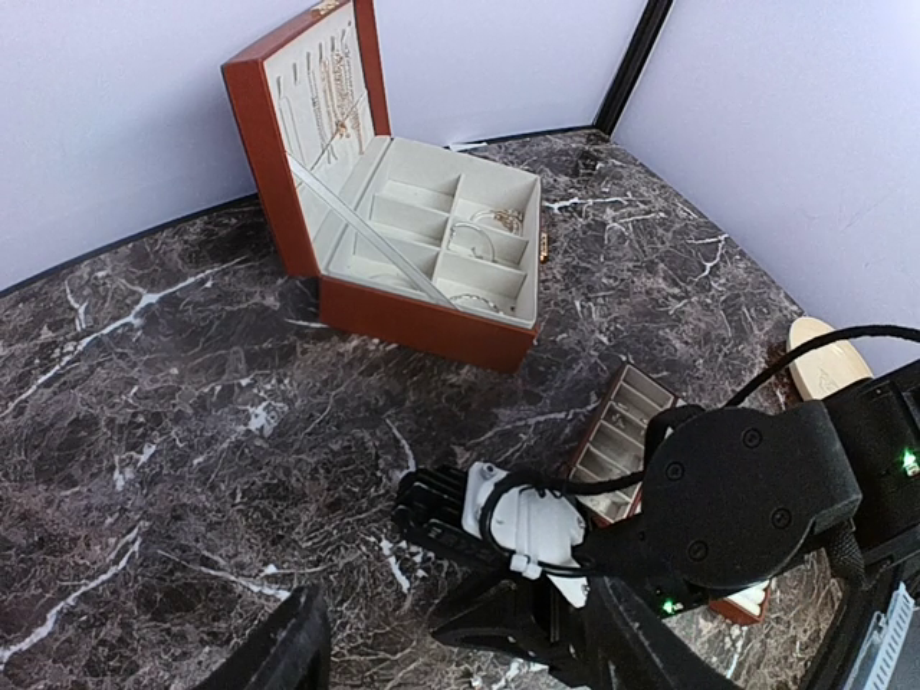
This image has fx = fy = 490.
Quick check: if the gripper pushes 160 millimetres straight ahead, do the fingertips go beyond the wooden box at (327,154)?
no

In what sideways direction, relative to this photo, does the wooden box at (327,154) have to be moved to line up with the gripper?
right

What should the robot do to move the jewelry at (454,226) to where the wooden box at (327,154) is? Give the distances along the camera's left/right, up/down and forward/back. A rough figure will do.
left: 108 millimetres, then up: 43 millimetres, then back: 91 millimetres

